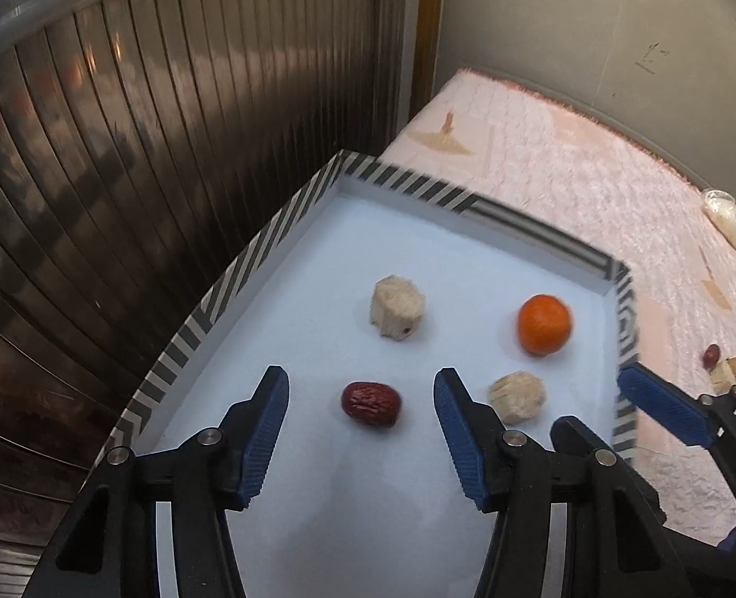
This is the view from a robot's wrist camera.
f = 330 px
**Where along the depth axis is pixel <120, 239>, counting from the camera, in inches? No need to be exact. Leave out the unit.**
8

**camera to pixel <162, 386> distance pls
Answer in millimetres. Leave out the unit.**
129

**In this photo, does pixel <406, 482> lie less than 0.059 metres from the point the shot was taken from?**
nope

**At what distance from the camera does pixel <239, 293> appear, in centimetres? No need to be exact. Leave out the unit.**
17

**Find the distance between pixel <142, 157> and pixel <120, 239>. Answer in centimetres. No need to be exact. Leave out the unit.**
7

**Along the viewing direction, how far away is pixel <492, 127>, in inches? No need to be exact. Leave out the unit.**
13

